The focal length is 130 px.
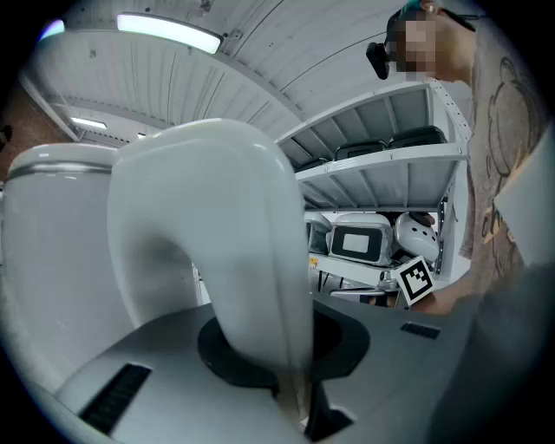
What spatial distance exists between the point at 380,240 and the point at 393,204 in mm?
474

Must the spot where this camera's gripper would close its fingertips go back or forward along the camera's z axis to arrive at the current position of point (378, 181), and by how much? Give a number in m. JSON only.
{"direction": "forward", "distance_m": 0.449}

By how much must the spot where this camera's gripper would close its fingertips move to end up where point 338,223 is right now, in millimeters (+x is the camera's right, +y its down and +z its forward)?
(309, -44, 541)

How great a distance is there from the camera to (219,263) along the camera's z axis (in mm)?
47

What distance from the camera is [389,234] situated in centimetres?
47.9

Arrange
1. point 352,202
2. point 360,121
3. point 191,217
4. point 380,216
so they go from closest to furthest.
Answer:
point 191,217
point 380,216
point 360,121
point 352,202

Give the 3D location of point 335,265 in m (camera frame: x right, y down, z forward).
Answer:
(0.209, 0.163, 0.446)

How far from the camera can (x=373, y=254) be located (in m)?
0.494

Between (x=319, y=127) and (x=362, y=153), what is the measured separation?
0.409 metres

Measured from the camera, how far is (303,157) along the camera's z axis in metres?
1.171

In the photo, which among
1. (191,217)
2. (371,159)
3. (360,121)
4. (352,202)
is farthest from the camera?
(352,202)

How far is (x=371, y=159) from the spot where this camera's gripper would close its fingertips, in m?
0.560

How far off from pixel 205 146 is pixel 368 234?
660mm

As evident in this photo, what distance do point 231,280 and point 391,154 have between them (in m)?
0.607

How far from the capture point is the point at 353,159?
1.578 feet

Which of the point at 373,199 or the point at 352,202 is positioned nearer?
the point at 373,199

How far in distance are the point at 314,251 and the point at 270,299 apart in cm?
69.8

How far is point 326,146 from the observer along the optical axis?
37.58 inches

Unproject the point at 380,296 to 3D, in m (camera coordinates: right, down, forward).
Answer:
(0.178, 0.131, 0.176)

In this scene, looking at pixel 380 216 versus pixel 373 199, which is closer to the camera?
pixel 380 216

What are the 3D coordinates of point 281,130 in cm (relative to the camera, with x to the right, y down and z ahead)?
(5.4, -159.5, 201.9)

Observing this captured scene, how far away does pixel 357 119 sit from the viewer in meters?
0.621

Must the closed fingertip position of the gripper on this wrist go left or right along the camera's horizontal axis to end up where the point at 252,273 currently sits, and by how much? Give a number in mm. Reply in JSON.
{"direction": "left", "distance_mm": 18}

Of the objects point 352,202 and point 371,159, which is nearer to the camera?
point 371,159

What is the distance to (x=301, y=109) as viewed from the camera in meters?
1.529

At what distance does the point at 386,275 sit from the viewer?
21.1cm

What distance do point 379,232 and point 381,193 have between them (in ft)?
1.071
